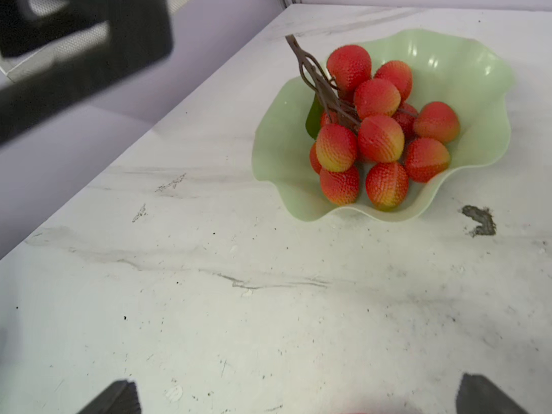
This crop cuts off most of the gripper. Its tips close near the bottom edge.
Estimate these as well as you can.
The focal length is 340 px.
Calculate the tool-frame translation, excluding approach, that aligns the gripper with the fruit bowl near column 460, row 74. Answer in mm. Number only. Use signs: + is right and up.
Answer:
(155, 43)
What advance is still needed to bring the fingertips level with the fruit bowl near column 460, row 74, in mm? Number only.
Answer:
262
